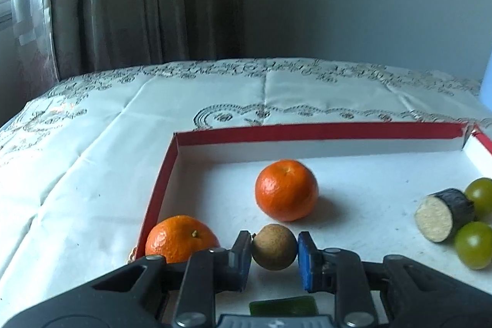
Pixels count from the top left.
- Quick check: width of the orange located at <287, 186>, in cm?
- 4.3 cm
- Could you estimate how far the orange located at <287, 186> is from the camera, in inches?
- 7.4 in
